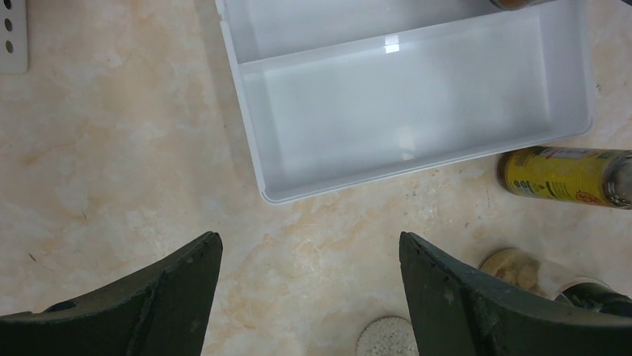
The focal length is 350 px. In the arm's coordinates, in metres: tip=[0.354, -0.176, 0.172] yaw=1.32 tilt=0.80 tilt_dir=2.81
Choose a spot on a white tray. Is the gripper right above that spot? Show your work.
White tray: at (392, 88)
Where the gripper would land: (293, 202)
Offset right in the picture ≈ 0.083 m
Offset up in the picture ≈ 0.098 m
Picture right, in the arm's axes = (cos(yaw), sin(yaw)) = (cos(1.32), sin(1.32)) = (0.248, 0.969)
Picture up, in the arm's axes = (-sin(yaw), cos(yaw)) = (-0.969, 0.248)
Move = offset right · picture right + offset up · picture up = 0.083 · (0.248, 0.969) + 0.098 · (-0.969, 0.248) = (-0.074, 0.105) m
Target = tip + move = (0.354, -0.176) + (-0.074, 0.105) = (0.280, -0.071) m
Distance to move = √((-0.074)² + 0.105²) = 0.128 m
Lined up (within 0.02 m)? 0.128 ≥ 0.02, so no
